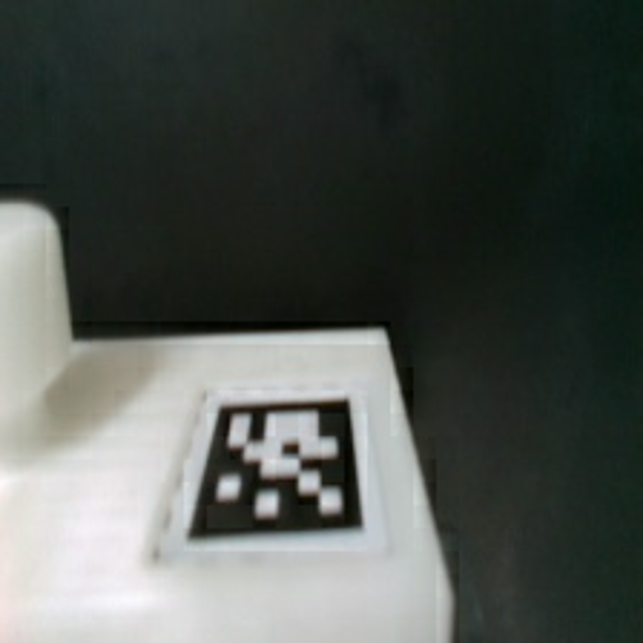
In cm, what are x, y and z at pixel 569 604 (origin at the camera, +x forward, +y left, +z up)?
(10.6, -5.7, -3.8)

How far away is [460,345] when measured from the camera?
96mm

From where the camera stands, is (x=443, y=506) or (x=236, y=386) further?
(x=443, y=506)

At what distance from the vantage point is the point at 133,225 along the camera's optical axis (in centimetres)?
9.1

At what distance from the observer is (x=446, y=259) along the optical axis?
93 millimetres

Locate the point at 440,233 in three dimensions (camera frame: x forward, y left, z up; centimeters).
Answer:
(9.2, -2.3, 0.9)

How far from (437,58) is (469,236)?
0.02 meters

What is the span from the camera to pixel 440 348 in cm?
9.6

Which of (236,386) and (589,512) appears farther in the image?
(589,512)

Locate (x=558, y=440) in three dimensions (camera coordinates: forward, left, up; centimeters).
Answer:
(9.9, -5.1, -1.5)

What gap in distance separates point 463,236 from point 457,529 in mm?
38

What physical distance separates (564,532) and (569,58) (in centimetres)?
5.8

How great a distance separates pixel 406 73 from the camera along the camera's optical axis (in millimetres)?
87

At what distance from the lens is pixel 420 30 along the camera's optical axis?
8.6cm

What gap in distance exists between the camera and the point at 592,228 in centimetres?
9.2

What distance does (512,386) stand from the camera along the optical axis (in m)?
0.10

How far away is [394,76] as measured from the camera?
0.286ft

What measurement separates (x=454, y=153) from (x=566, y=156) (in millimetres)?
22
